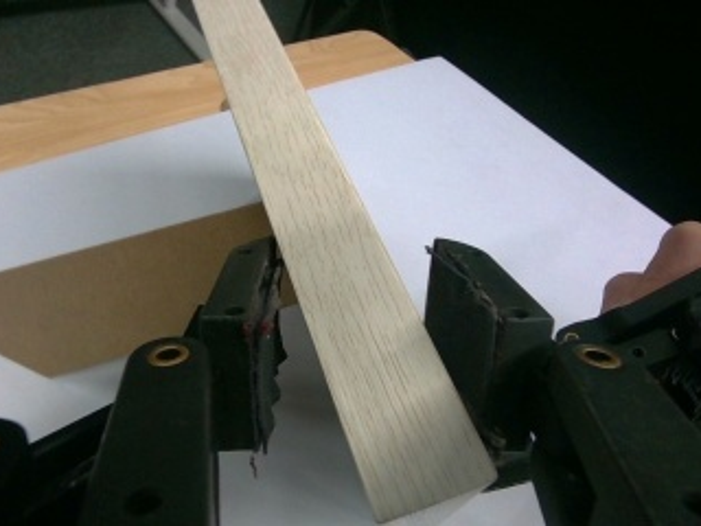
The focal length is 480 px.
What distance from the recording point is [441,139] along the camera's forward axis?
18.20 inches

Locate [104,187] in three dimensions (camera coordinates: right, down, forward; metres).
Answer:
(-0.173, -0.053, 0.320)

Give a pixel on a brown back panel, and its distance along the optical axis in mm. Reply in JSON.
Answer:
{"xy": [97, 296], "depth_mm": 249}

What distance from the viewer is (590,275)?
15.69 inches

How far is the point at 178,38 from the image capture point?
62.09 inches

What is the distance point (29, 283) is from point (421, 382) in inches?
9.64

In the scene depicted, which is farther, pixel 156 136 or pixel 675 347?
pixel 156 136

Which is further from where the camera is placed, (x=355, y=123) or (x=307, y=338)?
(x=355, y=123)

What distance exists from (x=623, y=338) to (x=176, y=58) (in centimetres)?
165.2

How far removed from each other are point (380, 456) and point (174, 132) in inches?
14.07

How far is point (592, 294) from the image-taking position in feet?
1.261

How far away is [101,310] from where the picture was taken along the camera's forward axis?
0.248 m

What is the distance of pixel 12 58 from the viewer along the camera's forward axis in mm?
1310

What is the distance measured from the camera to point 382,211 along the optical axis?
37.9 centimetres

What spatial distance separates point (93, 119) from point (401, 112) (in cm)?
28.3

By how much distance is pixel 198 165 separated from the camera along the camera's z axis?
1.172ft

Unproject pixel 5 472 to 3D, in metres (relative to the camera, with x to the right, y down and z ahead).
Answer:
(-0.038, 0.023, 0.049)

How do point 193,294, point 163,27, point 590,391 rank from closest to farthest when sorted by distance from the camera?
1. point 590,391
2. point 193,294
3. point 163,27
